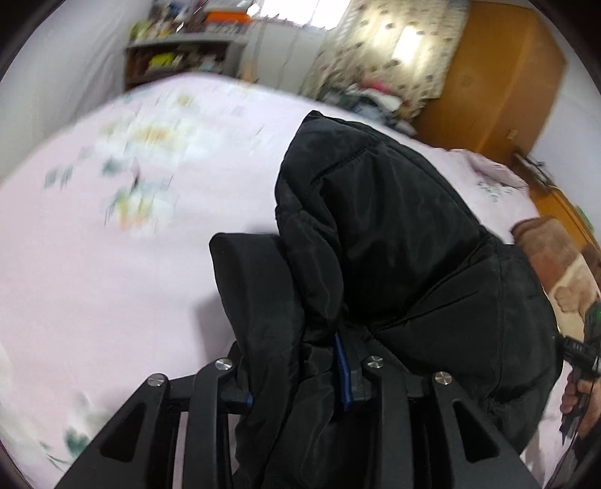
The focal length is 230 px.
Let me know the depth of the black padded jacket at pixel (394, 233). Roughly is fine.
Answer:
Around 11 cm.
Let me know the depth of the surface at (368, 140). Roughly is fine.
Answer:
Around 12 cm.
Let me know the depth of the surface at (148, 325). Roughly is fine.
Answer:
Around 13 cm.
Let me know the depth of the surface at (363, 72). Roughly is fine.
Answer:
Around 124 cm.
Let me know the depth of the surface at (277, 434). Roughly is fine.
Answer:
Around 6 cm.
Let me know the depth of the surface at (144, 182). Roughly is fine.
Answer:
Around 20 cm.
